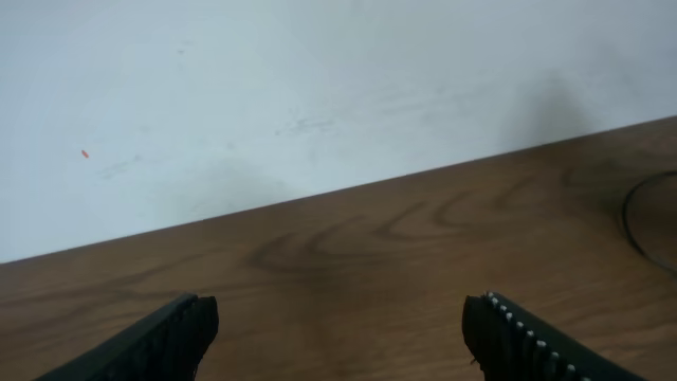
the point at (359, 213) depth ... 56 cm
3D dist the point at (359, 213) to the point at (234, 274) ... 21 cm
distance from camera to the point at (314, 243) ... 52 cm
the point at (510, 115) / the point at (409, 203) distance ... 22 cm
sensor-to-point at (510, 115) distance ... 57 cm
